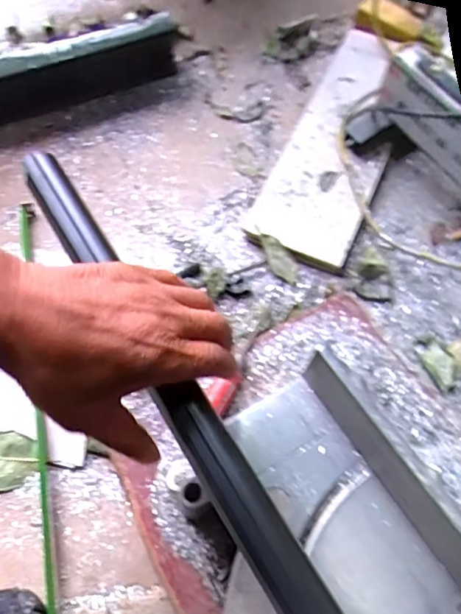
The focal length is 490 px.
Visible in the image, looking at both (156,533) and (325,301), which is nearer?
(156,533)

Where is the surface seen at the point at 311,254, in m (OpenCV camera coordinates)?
(0.099, -0.064, 0.596)

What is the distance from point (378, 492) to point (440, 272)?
1.032 ft

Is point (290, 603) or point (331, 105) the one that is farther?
point (331, 105)

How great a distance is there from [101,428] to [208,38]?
0.648 meters

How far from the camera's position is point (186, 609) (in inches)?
16.25

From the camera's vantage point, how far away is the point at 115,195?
2.136 feet

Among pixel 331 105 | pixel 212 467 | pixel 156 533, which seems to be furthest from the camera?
pixel 331 105

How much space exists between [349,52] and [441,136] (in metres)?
0.247

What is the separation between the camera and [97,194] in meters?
0.646

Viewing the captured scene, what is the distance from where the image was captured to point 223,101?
2.403 feet

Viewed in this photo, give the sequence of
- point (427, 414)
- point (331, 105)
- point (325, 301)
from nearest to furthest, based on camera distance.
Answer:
point (427, 414) → point (325, 301) → point (331, 105)

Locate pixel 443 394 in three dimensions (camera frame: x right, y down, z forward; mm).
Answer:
(232, 95, 533)

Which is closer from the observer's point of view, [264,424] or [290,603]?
[290,603]

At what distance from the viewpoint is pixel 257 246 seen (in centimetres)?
60.5

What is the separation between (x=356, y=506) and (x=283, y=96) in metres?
0.588

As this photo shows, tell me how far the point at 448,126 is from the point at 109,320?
48.7 cm

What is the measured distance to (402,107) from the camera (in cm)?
61.4

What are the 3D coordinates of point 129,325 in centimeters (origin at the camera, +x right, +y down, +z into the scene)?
(-5.9, 1.1, 28.6)

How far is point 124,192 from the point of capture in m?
0.655

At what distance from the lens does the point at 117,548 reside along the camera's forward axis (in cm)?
46.5

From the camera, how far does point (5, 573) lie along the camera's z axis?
1.478ft

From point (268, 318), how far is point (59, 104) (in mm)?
406
